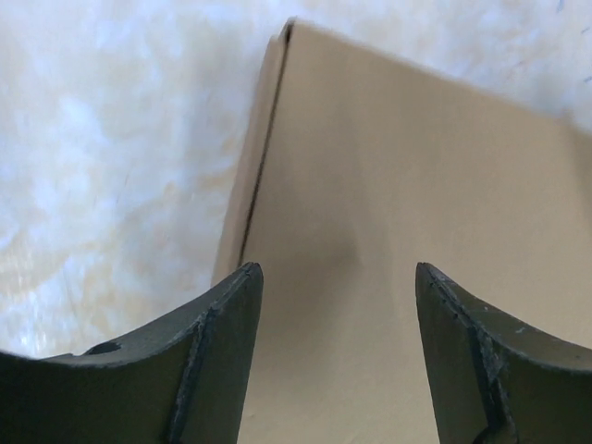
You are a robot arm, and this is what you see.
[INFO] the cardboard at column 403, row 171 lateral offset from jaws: Right by 1.2 inches
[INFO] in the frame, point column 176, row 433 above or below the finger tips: Below
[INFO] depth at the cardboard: 7.2 inches
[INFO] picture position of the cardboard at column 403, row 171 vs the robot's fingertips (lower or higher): Higher
